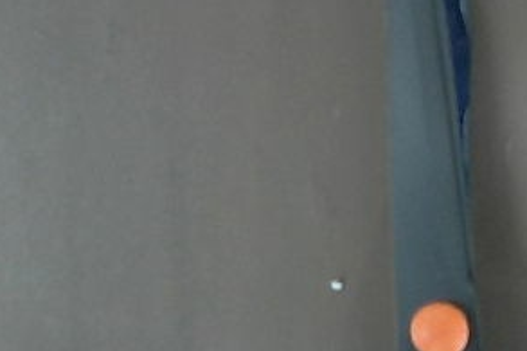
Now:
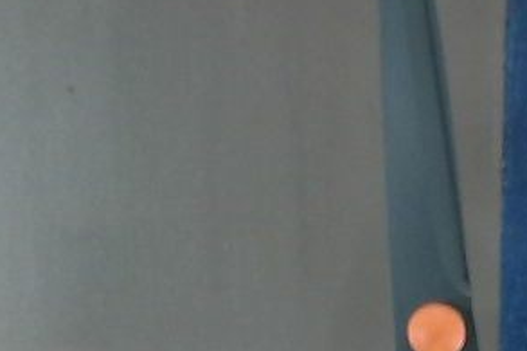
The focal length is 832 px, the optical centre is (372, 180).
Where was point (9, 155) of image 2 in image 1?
out of view
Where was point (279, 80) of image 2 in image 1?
[152, 123]
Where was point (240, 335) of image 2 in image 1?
out of view
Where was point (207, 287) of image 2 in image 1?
out of view
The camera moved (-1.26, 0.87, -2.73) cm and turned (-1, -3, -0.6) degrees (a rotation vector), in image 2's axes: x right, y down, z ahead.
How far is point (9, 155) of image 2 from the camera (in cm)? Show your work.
In image 1: out of view, so can't triangulate
Depth: about 19.3 cm
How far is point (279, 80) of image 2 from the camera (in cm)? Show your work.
In image 1: (152, 123)
Lens distortion: small
With the camera's turn undone = (152, 123) rotated by (1, 3, 0.6) degrees = (198, 107)
Disparity in x = 198 - 279 = -81 px
Pixels from centre = 198 - 372 = -174 px
Depth = (focal length * move right - pixels from centre * move ahead) / disparity = (832 * (-1.26) - (-174) * (-2.73)) / (-81) = (-1048.32 - 475.02) / (-81) = -1523.34 / (-81) = 18.8 cm
